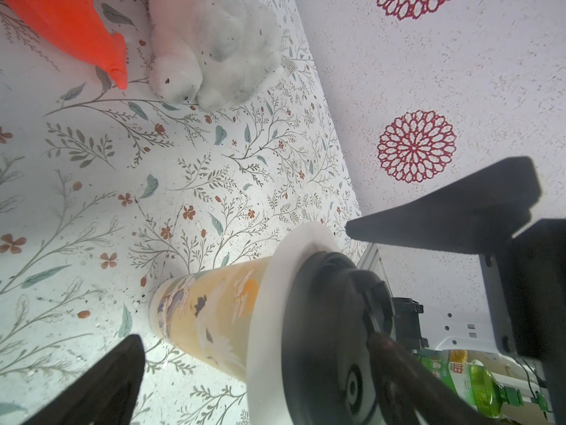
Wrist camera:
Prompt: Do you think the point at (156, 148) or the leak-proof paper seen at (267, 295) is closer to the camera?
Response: leak-proof paper seen at (267, 295)

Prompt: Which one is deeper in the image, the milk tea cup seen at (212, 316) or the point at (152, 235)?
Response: point at (152, 235)

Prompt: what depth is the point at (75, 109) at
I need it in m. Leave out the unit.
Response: 0.199

